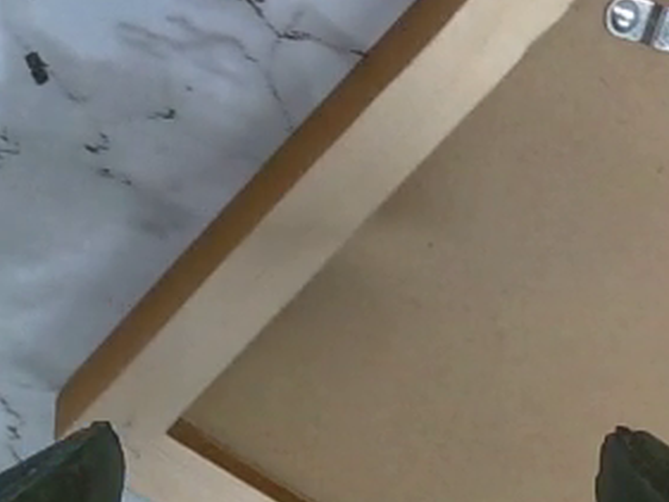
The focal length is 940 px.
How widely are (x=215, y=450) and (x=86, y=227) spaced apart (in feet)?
0.171

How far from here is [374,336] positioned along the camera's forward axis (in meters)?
0.197

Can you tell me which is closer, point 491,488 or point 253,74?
point 253,74

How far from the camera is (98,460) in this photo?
13.7cm

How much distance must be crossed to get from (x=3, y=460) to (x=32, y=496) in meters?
0.096

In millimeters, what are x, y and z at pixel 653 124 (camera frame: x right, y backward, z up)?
(66, -191, 26)

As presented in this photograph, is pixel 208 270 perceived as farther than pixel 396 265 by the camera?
No

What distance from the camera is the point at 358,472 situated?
20.7 centimetres

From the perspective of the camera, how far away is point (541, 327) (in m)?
0.203

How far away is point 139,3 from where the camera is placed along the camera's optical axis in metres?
0.170

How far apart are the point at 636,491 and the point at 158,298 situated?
10.0 cm

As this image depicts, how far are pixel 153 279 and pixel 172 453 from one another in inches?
1.39

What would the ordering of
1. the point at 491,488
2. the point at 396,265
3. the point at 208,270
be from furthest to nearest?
the point at 491,488 > the point at 396,265 > the point at 208,270

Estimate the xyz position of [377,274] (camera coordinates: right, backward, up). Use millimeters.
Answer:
(9, -193, -5)

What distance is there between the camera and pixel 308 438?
0.659 feet

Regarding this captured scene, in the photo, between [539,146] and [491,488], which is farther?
[491,488]

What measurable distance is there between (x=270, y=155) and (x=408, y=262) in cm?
3.6

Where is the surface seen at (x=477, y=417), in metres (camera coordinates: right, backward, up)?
(0.033, -0.209, -0.038)

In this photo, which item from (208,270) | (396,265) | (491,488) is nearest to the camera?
(208,270)

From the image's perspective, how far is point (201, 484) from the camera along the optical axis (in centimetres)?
18.6

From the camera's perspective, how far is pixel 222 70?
177 mm

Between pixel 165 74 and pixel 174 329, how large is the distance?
0.046 metres

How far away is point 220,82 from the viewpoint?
0.178m
